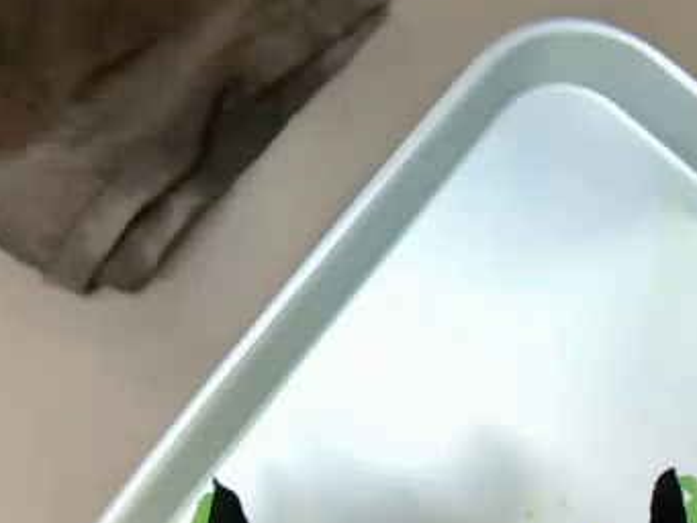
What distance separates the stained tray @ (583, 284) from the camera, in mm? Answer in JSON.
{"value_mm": 257}
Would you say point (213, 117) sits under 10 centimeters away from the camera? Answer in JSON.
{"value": false}
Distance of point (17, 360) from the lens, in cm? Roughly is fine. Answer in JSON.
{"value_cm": 25}
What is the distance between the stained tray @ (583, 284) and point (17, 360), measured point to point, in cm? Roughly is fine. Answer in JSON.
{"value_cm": 20}
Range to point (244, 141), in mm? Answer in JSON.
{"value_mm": 257}
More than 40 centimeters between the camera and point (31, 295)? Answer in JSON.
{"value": false}
